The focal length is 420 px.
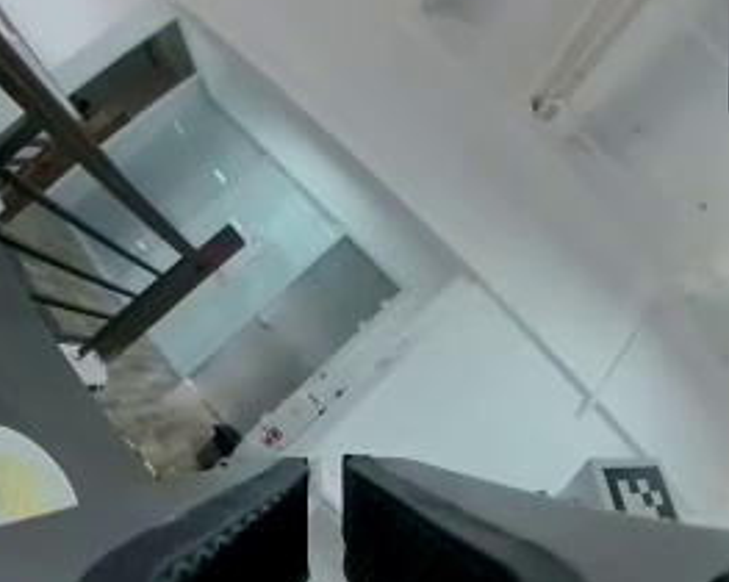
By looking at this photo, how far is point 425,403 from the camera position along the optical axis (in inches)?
95.50

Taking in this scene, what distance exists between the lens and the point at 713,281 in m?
2.472

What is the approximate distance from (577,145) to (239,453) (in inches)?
131.85

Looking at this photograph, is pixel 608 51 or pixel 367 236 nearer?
pixel 608 51

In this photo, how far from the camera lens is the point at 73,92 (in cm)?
325.3

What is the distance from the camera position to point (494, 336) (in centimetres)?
256.5

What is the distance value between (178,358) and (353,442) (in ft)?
8.454

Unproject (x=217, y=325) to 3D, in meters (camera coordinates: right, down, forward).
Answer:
(-1.536, 0.382, 4.251)

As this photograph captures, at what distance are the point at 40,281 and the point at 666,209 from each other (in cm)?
451.6

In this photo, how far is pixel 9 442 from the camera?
376mm

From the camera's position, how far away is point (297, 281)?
4466 mm

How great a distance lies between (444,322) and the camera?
254.8 cm

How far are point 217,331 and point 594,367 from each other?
344.8 cm

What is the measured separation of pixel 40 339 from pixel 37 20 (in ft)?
14.342

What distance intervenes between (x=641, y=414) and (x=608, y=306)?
747 mm

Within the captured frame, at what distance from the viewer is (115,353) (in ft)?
7.633

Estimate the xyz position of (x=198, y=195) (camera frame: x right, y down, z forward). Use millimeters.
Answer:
(-1920, -1096, 4531)

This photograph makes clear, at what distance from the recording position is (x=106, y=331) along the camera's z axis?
2.136 meters

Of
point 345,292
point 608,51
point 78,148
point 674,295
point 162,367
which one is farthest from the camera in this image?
point 345,292

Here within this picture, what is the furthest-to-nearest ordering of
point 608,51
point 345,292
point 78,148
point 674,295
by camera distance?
point 345,292 > point 674,295 > point 608,51 > point 78,148

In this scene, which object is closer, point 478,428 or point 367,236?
point 478,428

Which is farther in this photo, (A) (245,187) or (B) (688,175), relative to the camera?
(A) (245,187)

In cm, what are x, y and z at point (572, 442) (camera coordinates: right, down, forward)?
(130.3, 95.5, 247.6)
